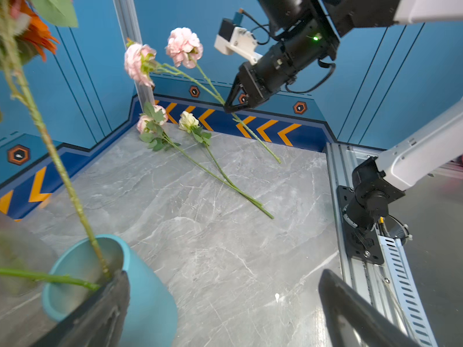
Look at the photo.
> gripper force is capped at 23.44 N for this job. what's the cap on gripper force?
23.44 N
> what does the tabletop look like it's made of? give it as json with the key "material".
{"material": "grey marble or a marble-look surface"}
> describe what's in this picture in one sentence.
a robot arm with a dark gripper reaches over pale pink flower stems lying on a grey marbled table, with a light blue container holding stems in the foreground and blue panels with yellow-orange chevrons behind.
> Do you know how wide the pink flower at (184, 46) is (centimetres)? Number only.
7
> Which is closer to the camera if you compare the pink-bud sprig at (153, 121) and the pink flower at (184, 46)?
pink flower
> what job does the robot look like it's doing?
arranging flowers
